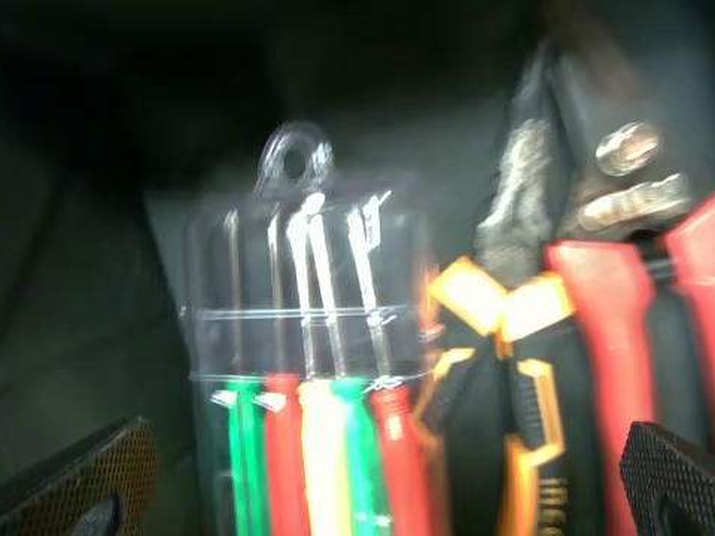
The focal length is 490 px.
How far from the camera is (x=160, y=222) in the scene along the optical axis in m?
0.161

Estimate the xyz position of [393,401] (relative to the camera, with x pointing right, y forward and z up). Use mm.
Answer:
(10, 128, -35)

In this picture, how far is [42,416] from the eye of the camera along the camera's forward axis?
4.16 inches

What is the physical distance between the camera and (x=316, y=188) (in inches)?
5.90

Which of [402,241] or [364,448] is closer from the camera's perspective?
[364,448]

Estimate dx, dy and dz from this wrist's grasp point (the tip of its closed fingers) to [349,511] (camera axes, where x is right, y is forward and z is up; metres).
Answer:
(-0.008, 0.031, -0.029)

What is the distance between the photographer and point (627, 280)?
0.125 meters

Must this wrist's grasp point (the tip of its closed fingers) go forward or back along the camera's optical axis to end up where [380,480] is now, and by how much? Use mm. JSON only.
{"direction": "forward", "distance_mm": 32}

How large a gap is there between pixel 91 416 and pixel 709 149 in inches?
7.03

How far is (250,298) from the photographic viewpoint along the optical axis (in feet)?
0.499

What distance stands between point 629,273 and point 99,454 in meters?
0.127

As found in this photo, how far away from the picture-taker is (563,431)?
0.428 feet

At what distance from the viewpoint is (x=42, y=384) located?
10.7cm

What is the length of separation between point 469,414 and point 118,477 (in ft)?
0.319

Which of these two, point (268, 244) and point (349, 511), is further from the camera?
point (268, 244)

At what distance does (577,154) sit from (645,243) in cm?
3.1

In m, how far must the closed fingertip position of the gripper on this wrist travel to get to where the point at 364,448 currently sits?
0.035

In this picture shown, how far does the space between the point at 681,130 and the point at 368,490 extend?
0.133 metres

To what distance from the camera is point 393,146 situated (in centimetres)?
14.7

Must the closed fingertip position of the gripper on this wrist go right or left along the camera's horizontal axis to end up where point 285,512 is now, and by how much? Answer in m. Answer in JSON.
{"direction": "left", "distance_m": 0.025}

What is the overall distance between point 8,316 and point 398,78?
0.377ft

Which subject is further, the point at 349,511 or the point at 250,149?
the point at 250,149

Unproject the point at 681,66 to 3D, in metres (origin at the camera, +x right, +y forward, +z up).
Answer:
(0.092, 0.130, 0.057)

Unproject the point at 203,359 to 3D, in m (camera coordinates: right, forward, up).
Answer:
(-0.050, 0.161, -0.030)

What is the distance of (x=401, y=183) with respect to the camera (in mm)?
148
